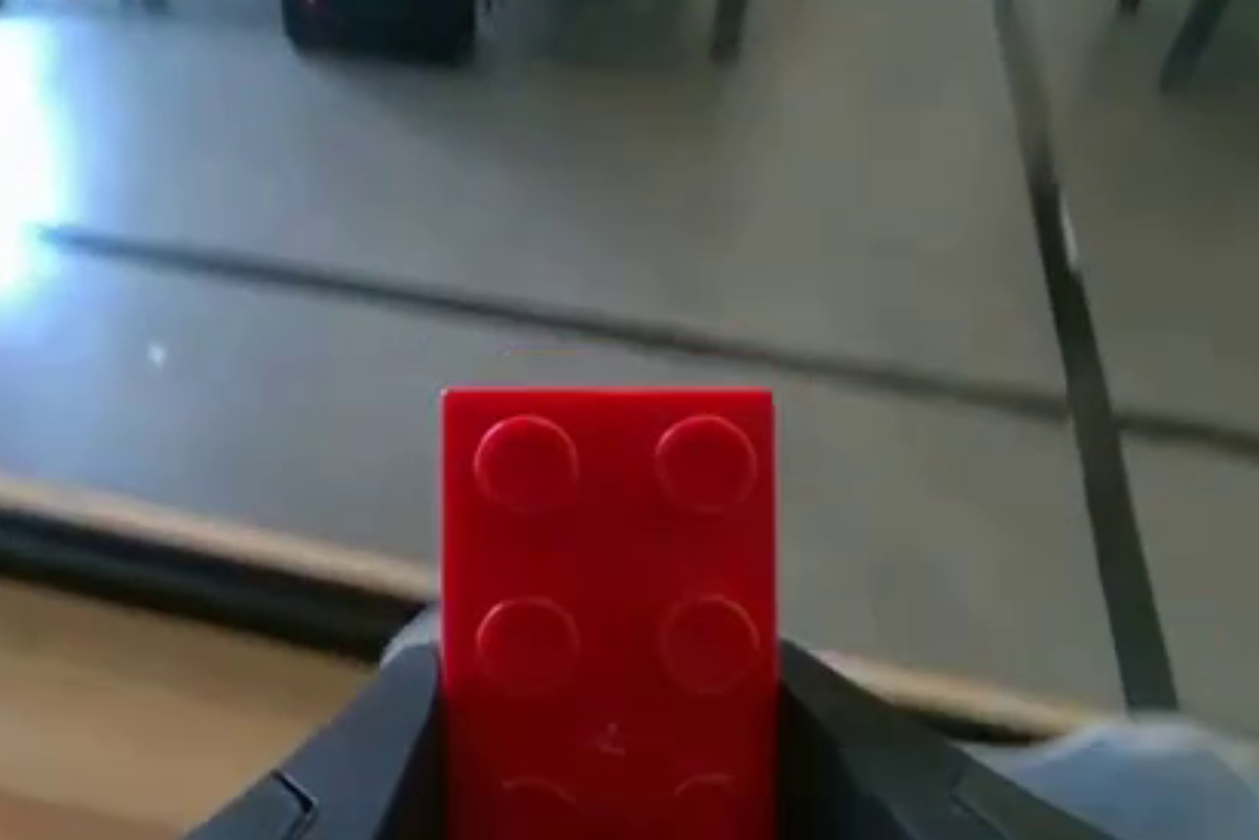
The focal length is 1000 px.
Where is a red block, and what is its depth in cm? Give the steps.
Pixel: (611, 534)
Opposite edges: (449, 728), (773, 725)
Size in pixels = sqrt((773 - 449)^2 + (728 - 725)^2) = 324 px
True size: about 2.9 cm
Depth = focal length * true size / size in pixels = 1000 * 2.9 / 324 = 9.0 cm
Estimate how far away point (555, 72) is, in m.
2.61
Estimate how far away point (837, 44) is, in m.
2.81
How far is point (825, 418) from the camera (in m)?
1.73
